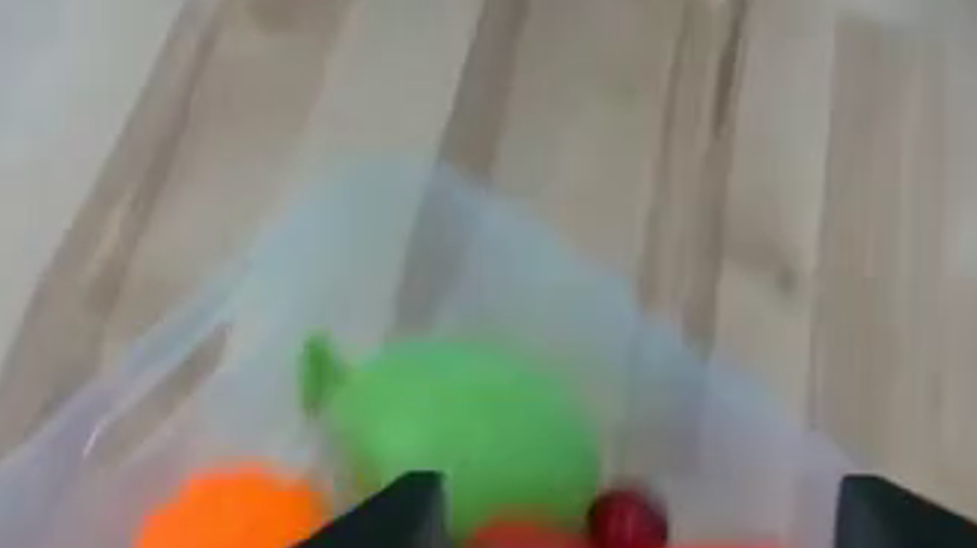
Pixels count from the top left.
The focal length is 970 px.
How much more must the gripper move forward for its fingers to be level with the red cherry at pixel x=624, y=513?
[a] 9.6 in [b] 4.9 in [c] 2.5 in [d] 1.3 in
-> b
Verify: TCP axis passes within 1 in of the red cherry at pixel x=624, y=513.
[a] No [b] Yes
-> a
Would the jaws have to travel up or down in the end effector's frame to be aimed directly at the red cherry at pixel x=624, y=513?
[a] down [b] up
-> a
